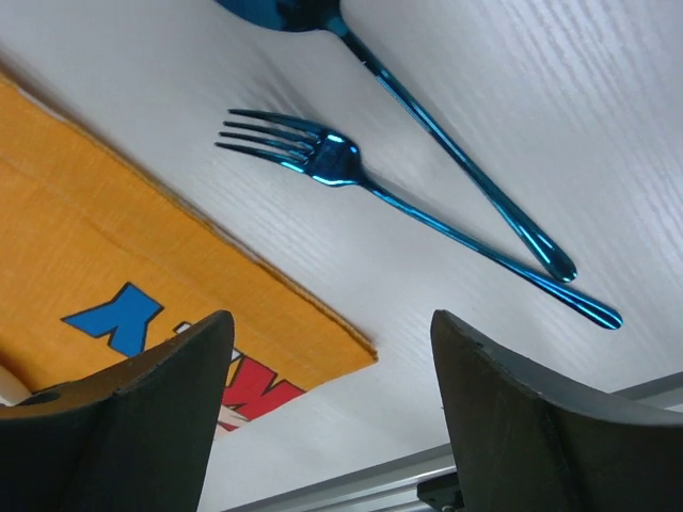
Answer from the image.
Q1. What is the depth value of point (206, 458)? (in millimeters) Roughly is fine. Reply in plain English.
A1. From the viewpoint of this photo, point (206, 458) is 118 mm away.

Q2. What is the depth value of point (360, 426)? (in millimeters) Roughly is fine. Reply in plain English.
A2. From the viewpoint of this photo, point (360, 426) is 311 mm away.

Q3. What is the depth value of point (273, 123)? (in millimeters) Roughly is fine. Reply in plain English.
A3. From the viewpoint of this photo, point (273, 123) is 169 mm away.

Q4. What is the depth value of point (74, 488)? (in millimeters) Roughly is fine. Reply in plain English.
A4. From the viewpoint of this photo, point (74, 488) is 61 mm away.

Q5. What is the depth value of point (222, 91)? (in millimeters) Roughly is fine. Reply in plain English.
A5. From the viewpoint of this photo, point (222, 91) is 163 mm away.

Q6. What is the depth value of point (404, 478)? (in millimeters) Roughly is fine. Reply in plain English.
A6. From the viewpoint of this photo, point (404, 478) is 355 mm away.

